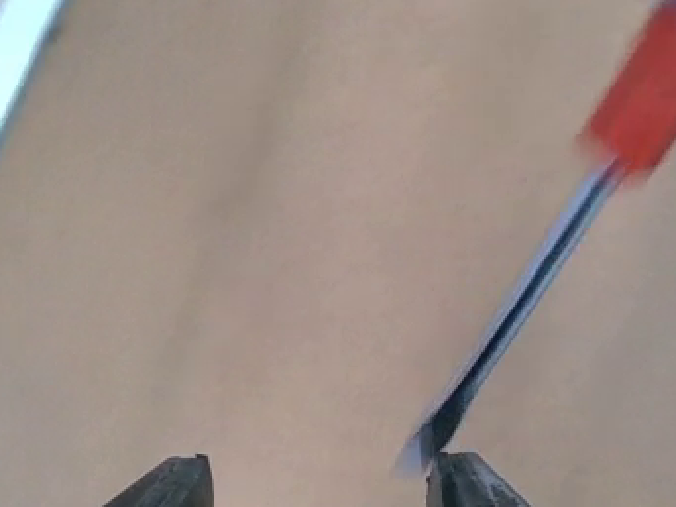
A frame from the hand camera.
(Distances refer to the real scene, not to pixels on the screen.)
How far from the spot at (523, 225) is the spot at (244, 382)? A rough figure will do.
104 mm
Tell me how far into the scene the spot at (160, 315) sits, measured from the camera. A rough figure will do.
270 mm
distance camera the spot at (458, 99)
A rough figure will do.
281 mm
Give an estimate of the distance between the spot at (458, 99) and the spot at (439, 54). A rough figure will do.
16 mm
Does the spot at (150, 285) lie beyond 400 mm of the camera? Write 1 for yes and 0 for no.
0
